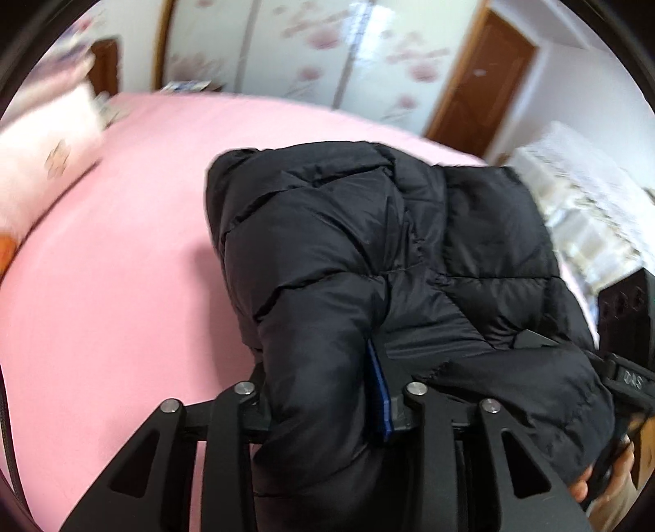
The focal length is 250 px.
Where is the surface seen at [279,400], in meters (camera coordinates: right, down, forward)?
(-0.015, 0.037, 0.070)

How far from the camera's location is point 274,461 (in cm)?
6.3

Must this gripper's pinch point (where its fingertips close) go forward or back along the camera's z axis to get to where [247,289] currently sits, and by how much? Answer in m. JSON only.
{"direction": "back", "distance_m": 0.029}

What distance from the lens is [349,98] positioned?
147.5 centimetres

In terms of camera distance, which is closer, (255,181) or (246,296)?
(246,296)

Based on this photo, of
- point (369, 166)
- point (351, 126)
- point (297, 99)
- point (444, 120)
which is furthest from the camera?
point (444, 120)

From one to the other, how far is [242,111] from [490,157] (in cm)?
279.5

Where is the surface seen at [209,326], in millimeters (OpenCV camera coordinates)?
(-102, 42, 201)

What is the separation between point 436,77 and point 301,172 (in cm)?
199.5

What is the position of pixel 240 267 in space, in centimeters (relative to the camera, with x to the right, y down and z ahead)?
(-3.8, -0.5, 10.7)

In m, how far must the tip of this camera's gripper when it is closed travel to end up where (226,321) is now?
0.12

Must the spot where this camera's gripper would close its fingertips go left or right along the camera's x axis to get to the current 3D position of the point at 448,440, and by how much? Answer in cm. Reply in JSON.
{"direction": "right", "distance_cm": 3.1}

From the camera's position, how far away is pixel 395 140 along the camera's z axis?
0.73 m

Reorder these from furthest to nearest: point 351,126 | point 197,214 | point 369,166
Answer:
1. point 351,126
2. point 197,214
3. point 369,166

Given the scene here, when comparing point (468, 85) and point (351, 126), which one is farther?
point (468, 85)

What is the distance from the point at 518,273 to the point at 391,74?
1.86 m

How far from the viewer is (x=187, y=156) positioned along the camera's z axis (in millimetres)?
381

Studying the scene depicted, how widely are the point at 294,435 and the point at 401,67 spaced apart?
2.02 m

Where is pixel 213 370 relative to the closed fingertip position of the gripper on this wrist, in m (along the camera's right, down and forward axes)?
(-0.090, 0.039, 0.048)

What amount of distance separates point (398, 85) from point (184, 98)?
144.8 cm

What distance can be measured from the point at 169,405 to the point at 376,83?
1.98 metres

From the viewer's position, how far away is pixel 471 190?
18.0 centimetres

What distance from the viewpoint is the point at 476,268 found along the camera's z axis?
0.17 meters

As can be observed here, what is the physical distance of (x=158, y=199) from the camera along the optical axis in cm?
28.7

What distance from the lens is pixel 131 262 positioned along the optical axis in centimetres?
21.5

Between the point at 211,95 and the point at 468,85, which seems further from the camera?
the point at 468,85

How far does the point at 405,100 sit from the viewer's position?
57.44 inches
